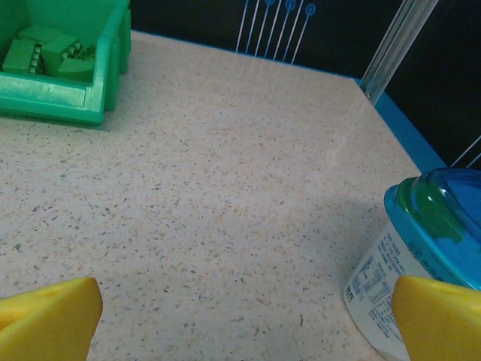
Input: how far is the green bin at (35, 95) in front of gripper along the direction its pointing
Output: 18.1 centimetres forward.
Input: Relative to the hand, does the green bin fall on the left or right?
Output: I'd say left.
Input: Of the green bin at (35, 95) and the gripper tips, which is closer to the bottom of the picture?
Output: The gripper tips are closer to the bottom edge than the green bin at (35, 95).
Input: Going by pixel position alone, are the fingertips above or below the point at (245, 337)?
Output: In the picture, the fingertips are above the point at (245, 337).
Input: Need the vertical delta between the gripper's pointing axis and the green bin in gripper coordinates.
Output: The green bin is 3.0 centimetres up.
